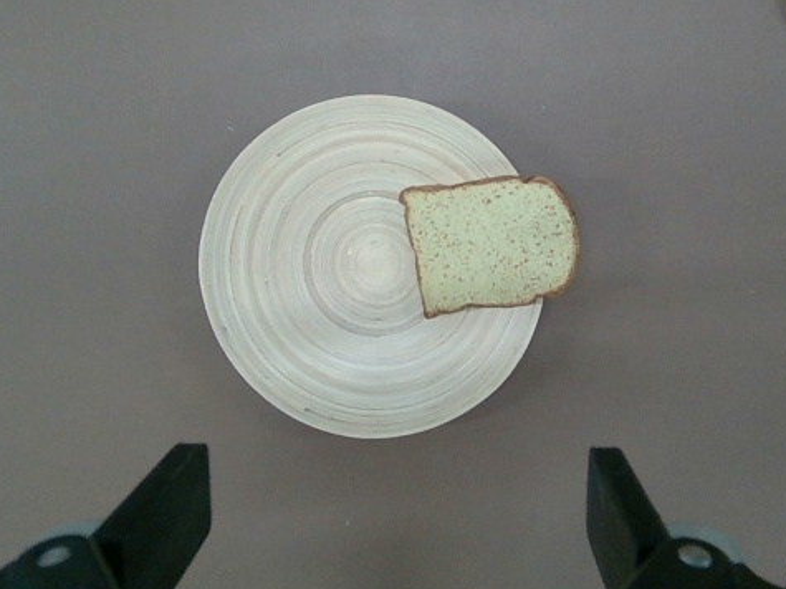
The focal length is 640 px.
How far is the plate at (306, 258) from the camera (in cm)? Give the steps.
True span ~ 29.8 cm
Edge pixels: (333, 99), (397, 435)
Span in the image = sqrt((397 - 333)**2 + (435 - 99)**2) = 342 px
Depth = focal length * true span / span in the image = 640 * 29.8 / 342 = 55.8 cm
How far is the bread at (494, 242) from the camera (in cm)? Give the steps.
True span ~ 14.1 cm
Edge pixels: (414, 253), (578, 231)
Span in the image = sqrt((578 - 414)**2 + (253 - 231)**2) = 165 px
Depth = focal length * true span / span in the image = 640 * 14.1 / 165 = 54.7 cm
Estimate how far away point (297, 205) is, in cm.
56.7
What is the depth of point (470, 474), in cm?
60.9
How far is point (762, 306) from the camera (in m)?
0.591
